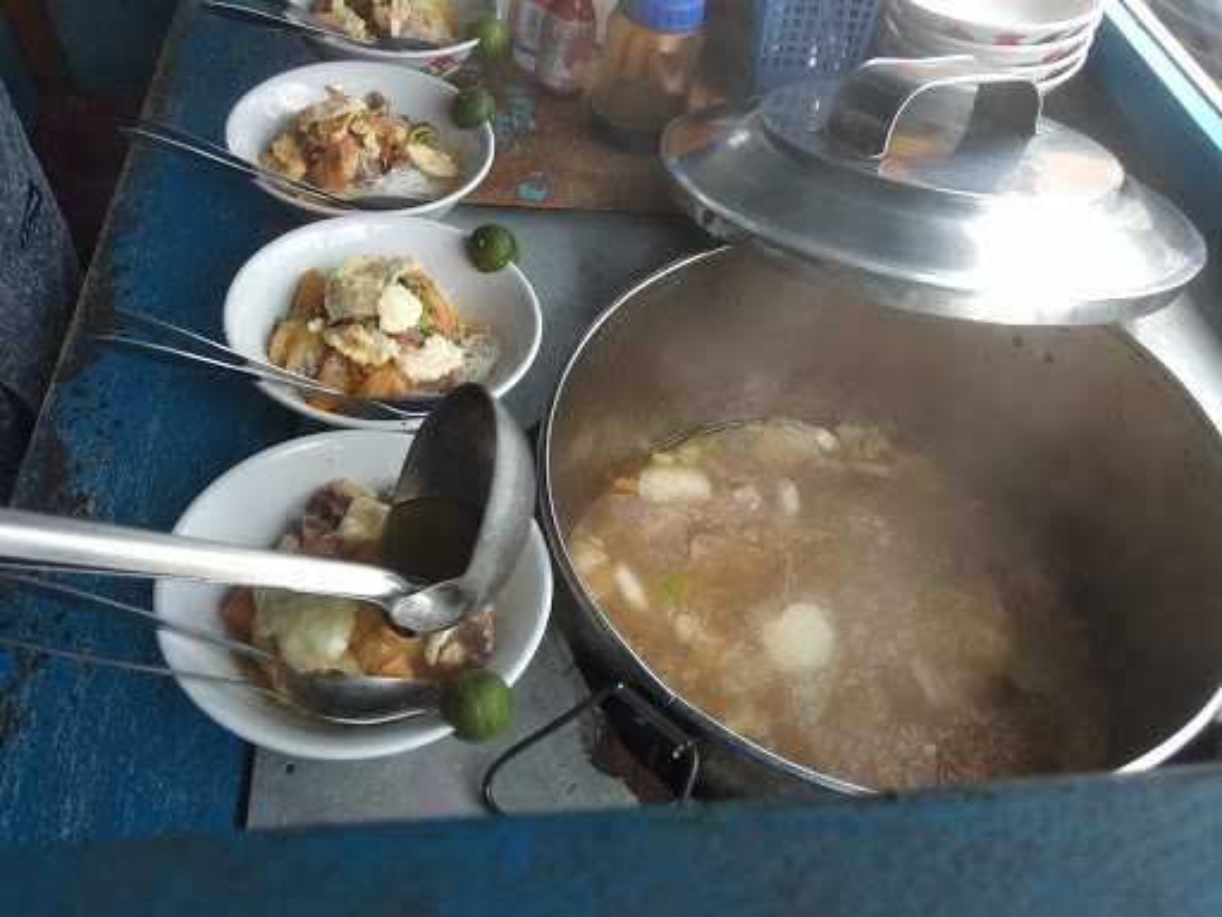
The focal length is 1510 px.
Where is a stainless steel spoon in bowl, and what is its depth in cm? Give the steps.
Location: (261, 173)
Edge pixels: (122, 127), (430, 199)
Size in the image = √((430 - 122)² + (199 - 127)²) = 316 px
True size ≈ 18.7 cm
Depth = focal length · true size / size in the image = 1510 · 18.7 / 316 = 89.4 cm
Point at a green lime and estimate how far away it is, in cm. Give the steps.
Location: (476, 705)
Edge pixels: (457, 677), (497, 731)
Size in the image = √((497 - 457)² + (731 - 677)²) = 67 px
True size ≈ 2.9 cm
Depth = focal length · true size / size in the image = 1510 · 2.9 / 67 = 65.4 cm
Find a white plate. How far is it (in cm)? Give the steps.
Location: (258, 526)
Edge pixels: (177, 531), (535, 645)
Size in the image = √((535 - 177)² + (645 - 531)²) = 376 px
True size ≈ 17.5 cm
Depth = focal length · true size / size in the image = 1510 · 17.5 / 376 = 70.3 cm
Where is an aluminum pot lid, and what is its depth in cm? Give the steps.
Location: (934, 197)
Edge pixels: (667, 134), (1201, 259)
Size in the image = √((1201 - 667)² + (259 - 134)²) = 548 px
True size ≈ 27.8 cm
Depth = focal length · true size / size in the image = 1510 · 27.8 / 548 = 76.6 cm
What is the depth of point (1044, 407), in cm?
92.8
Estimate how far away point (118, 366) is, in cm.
82.3
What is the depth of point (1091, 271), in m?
0.755
